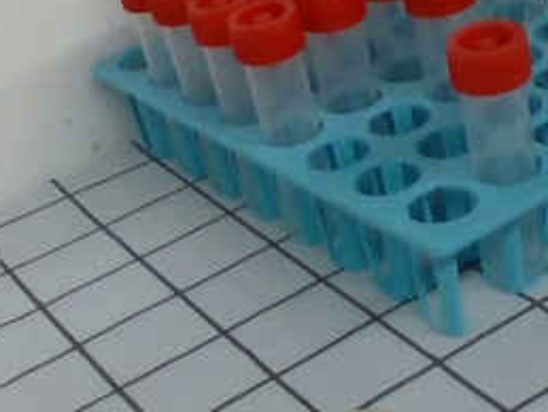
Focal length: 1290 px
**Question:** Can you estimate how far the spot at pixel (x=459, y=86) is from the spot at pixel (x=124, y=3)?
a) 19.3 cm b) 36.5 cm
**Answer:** a

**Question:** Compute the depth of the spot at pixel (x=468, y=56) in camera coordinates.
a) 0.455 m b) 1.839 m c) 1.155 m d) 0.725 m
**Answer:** a

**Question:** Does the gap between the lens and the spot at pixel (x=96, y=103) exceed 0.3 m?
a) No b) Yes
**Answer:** b

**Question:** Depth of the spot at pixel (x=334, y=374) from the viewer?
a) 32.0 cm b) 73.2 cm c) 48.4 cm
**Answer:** c

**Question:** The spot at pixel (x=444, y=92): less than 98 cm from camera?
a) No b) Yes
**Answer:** b

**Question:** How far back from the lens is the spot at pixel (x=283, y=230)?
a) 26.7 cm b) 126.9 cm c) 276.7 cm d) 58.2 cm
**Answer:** d

